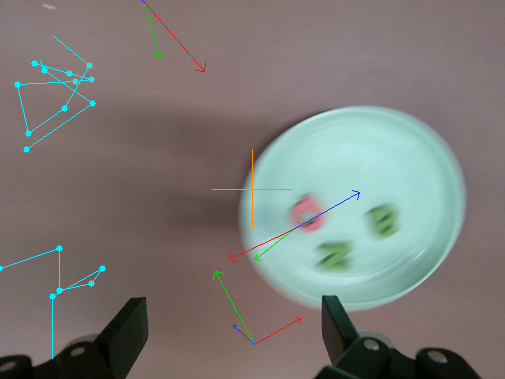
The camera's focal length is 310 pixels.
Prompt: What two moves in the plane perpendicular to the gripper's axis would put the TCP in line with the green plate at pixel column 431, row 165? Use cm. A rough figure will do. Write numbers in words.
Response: Right by seventeen centimetres; up by seven centimetres.

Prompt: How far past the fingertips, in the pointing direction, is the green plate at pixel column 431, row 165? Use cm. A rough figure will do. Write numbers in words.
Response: Twelve centimetres.

